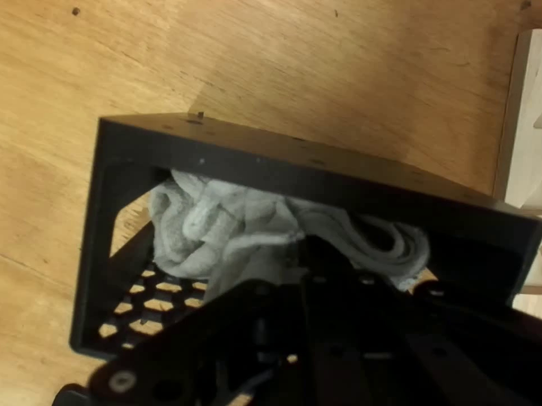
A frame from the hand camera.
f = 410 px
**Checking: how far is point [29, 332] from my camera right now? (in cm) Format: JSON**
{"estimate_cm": 27.9}

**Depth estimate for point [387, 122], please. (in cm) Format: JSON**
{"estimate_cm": 24.8}

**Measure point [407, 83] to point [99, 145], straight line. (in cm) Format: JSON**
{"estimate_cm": 18.6}

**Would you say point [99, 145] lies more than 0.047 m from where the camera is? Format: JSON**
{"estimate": true}

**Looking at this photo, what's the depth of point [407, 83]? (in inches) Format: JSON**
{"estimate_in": 9.6}

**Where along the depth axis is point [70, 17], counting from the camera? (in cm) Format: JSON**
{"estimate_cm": 23.4}

